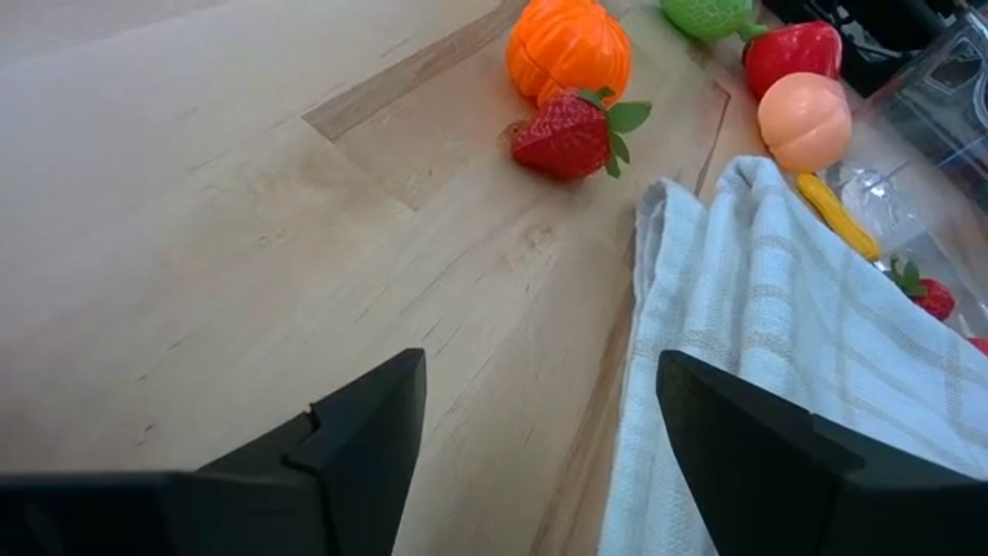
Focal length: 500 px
Operator: Should the jaws be shifted right to match up with the strawberry at [567, 144]?
Robot: Yes.
Operator: Forward gap along the gripper's axis between gripper tips and the strawberry at [567, 144]? Answer in millimetres. Reply in plain English.
Robot: About 85 millimeters along the axis.
Operator: Seen from my wrist camera, is the strawberry at [567, 144] above or below my line, and how far? Answer in millimetres. Reply in plain English.
Robot: Moving 41 millimeters up aligns it.
